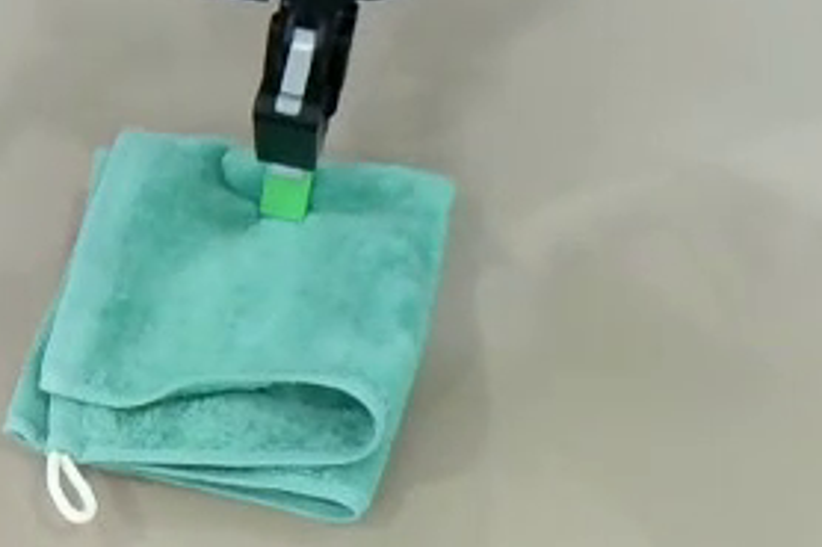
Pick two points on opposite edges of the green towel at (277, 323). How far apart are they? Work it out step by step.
Actual size ≈ 17.0 cm
Endpoints: (67, 275), (422, 357)
Apparent size = √((422 - 67)² + (357 - 275)²) = 364 px
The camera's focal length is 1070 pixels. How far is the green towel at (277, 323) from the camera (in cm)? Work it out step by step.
Distance from the camera = focal length · actual size / apparent size = 1070 · 17.0 / 364 = 50.0 cm
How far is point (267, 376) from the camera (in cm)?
45.9
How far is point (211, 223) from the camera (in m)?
0.512
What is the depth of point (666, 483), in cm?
46.5
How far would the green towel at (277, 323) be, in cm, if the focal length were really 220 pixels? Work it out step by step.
Distance from the camera = focal length · actual size / apparent size = 220 · 17.0 / 364 = 10.3 cm
